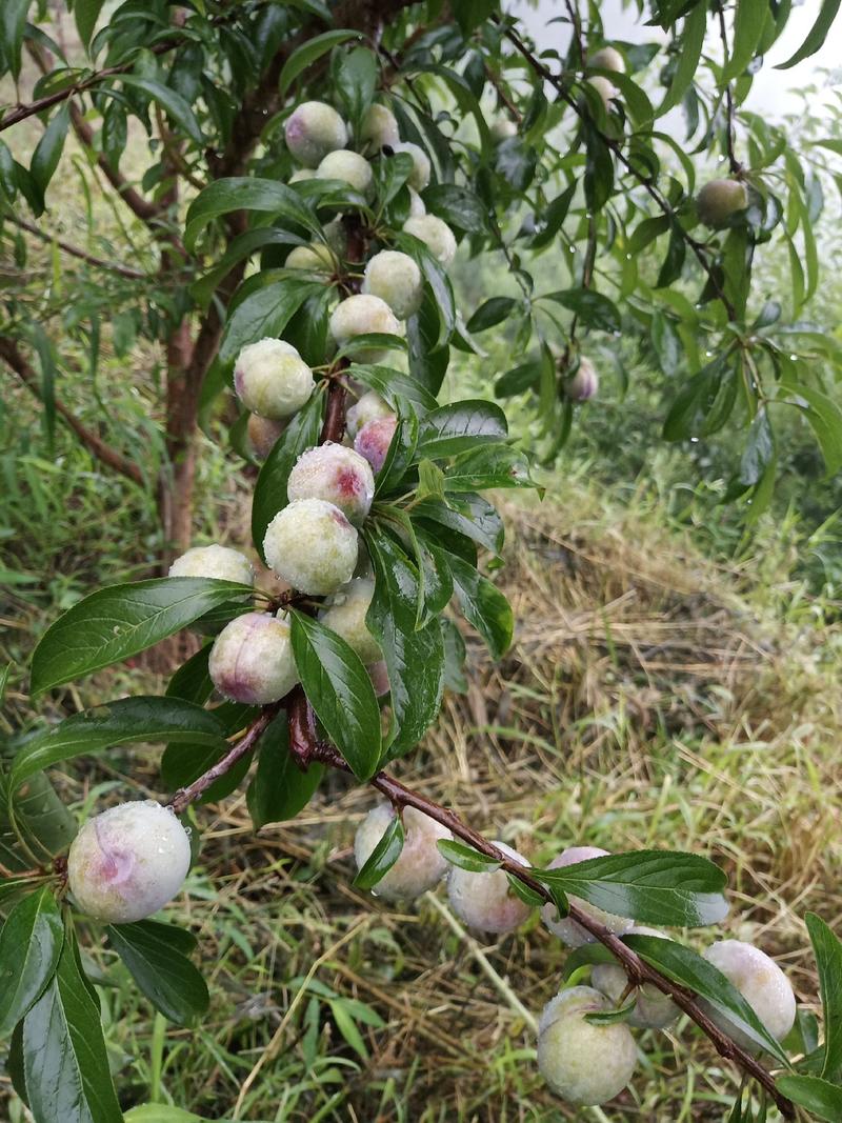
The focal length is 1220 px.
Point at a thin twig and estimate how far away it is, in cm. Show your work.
Position in the image: (576, 914)
Edges: (317, 741), (792, 1105)
Span in pixels = sqrt((792 - 317)^2 + (1105 - 741)^2) = 598 px
Actual span: about 22.3 cm
Distance from the camera = focal length * actual span / span in pixels = 1220 * 22.3 / 598 = 45.5 cm
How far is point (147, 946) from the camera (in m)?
0.492
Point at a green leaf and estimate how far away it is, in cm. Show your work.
Position in the image: (405, 644)
Edges: (383, 533), (419, 739)
Span in pixels = sqrt((419 - 383)^2 + (739 - 533)^2) = 209 px
Actual span: about 7.9 cm
Distance from the camera = focal length * actual span / span in pixels = 1220 * 7.9 / 209 = 46.1 cm
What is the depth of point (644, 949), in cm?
45.5
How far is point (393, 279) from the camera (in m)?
0.569
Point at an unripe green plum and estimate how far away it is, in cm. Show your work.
Position in the image: (128, 861)
Edges: (81, 908), (175, 817)
Span in pixels = sqrt((175 - 81)^2 + (908 - 817)^2) = 131 px
Actual span: about 4.4 cm
Distance from the camera = focal length * actual span / span in pixels = 1220 * 4.4 / 131 = 41.0 cm
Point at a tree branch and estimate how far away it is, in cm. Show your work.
Position in the image: (624, 162)
Edges: (494, 16), (735, 317)
Span in pixels = sqrt((735 - 494)^2 + (317 - 16)^2) = 386 px
Actual span: about 25.2 cm
Distance from the camera = focal length * actual span / span in pixels = 1220 * 25.2 / 386 = 79.6 cm
